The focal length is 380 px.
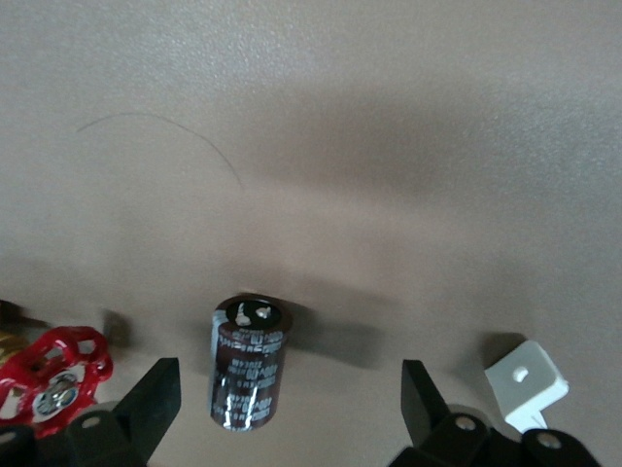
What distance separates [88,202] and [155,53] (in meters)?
0.06

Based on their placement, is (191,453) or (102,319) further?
(191,453)

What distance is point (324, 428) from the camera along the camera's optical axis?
0.18 meters

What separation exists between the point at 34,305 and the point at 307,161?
0.14 metres

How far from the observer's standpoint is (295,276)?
0.505 feet

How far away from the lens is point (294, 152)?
0.14 metres

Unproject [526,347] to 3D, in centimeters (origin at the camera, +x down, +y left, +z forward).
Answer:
(4.5, -8.6, 15.1)

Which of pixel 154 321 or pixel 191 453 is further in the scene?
pixel 191 453

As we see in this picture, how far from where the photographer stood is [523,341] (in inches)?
6.16

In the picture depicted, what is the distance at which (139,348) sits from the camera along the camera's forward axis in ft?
0.56

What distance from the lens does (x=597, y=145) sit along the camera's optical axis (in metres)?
0.13

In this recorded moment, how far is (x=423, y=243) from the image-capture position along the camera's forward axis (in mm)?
145

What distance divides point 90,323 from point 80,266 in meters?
0.03

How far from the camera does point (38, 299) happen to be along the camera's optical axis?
0.17 metres

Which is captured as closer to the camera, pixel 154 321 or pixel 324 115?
pixel 324 115

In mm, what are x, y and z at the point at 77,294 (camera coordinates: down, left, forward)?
(25, 104, 165)

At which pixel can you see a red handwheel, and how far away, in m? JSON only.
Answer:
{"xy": [55, 367], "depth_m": 0.139}

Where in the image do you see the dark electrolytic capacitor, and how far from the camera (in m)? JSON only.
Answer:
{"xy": [249, 375], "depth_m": 0.137}

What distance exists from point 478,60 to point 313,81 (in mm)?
54
